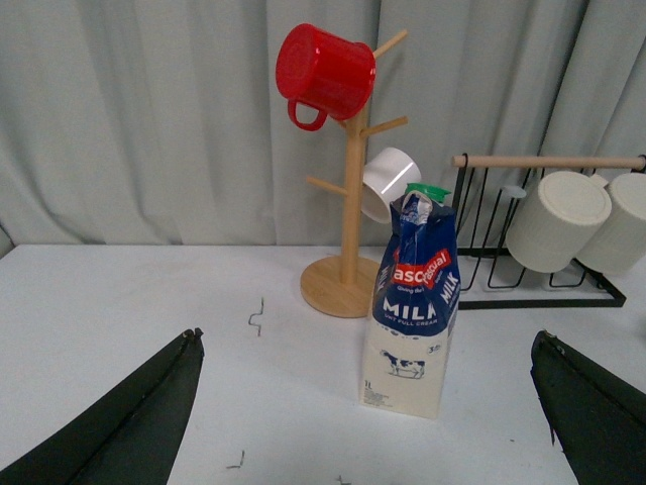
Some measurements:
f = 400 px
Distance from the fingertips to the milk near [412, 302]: 21 centimetres.
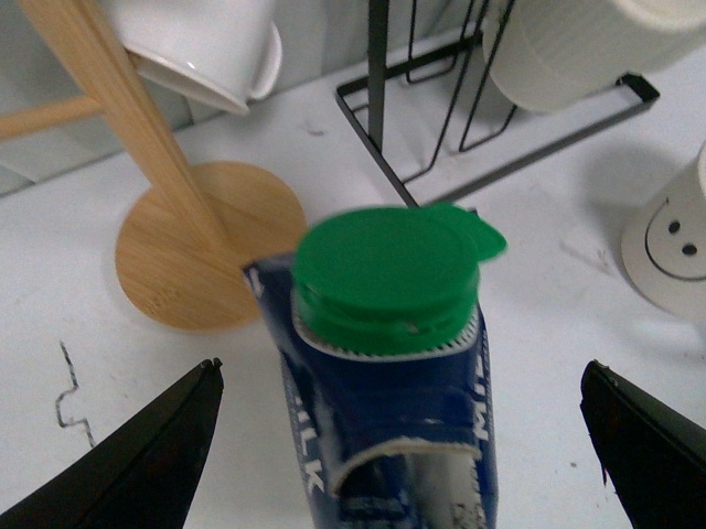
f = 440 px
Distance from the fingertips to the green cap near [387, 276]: 4 centimetres.
